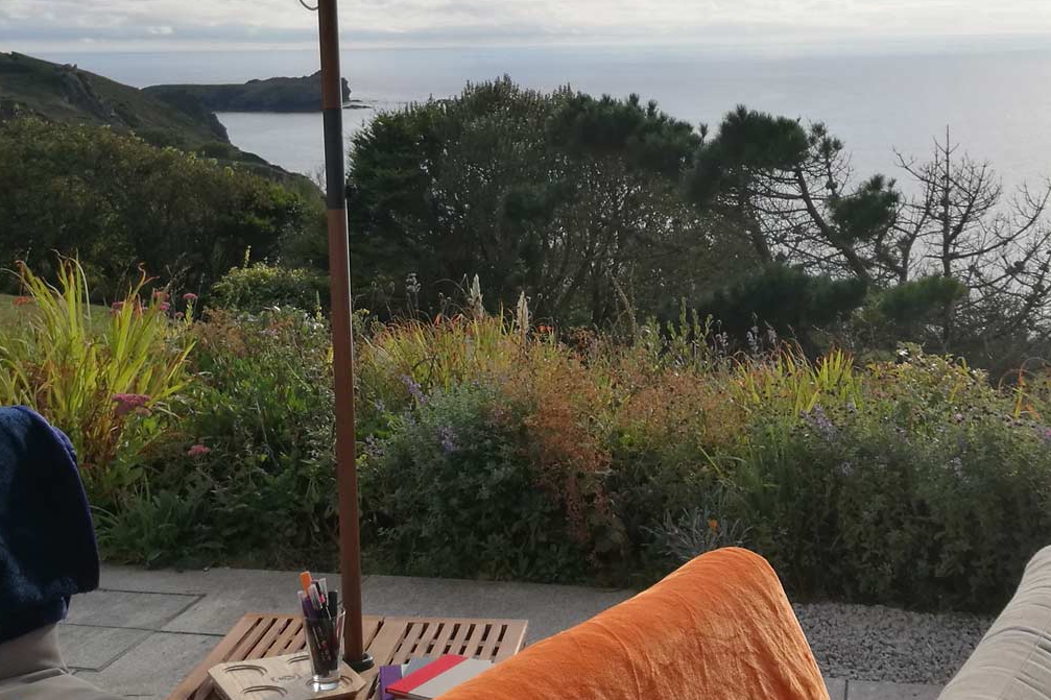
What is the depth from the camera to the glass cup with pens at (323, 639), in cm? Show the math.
Edges: (309, 572), (320, 691)
Physical size across the view ≈ 21.7 cm
Size in the image = sqrt((320 - 309)^2 + (691 - 572)^2) = 120 px
Focal length ≈ 1390 px
Distance = focal length * physical size / size in the image = 1390 * 21.7 / 120 = 251.4 cm
